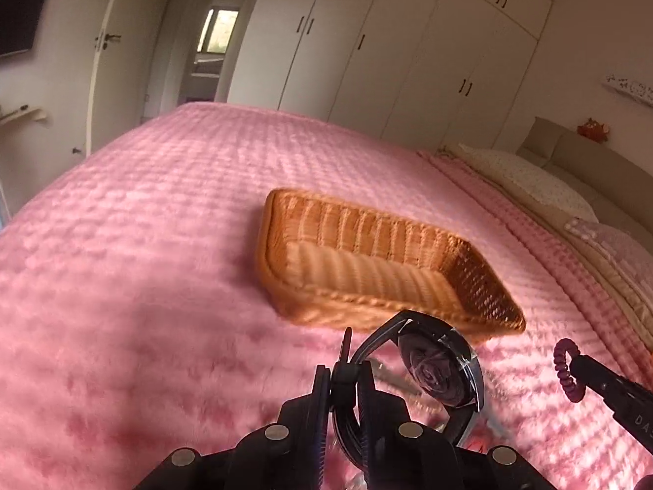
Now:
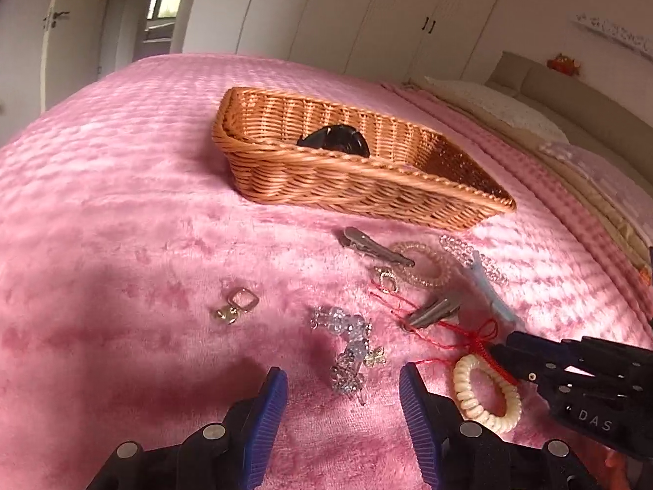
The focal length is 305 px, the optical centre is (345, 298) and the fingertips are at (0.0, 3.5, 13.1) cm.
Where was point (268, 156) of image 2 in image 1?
[305, 301]
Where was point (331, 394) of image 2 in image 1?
out of view
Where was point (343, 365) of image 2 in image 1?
[350, 483]
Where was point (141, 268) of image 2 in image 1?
[193, 384]
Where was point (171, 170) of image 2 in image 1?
[215, 275]
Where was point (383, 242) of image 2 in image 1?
[398, 369]
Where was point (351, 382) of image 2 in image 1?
out of view
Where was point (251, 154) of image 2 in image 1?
[289, 295]
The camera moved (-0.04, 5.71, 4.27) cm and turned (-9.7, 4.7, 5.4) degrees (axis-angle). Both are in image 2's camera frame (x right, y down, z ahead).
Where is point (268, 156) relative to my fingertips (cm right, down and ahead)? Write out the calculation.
Match in image 1: (305, 301)
Lens distortion: too large to triangulate
Depth by eye ≈ 16.7 cm
Right of the camera ≈ -4.7 cm
Down from the camera ≈ -8.6 cm
Offset = (right, down, depth) - fingertips = (-4.7, -8.6, 16.7) - (0.0, 3.5, 13.1) = (-4.7, -12.1, 3.6) cm
Between the fingers? no
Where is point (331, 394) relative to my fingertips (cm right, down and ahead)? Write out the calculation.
Match in image 1: out of view, so can't triangulate
Depth by eye ≈ 13.8 cm
Right of the camera ≈ -0.7 cm
Down from the camera ≈ 4.5 cm
Offset = (right, down, depth) - fingertips = (-0.7, 4.5, 13.8) - (0.0, 3.5, 13.1) = (-0.7, 1.0, 0.7) cm
Between the fingers? maybe
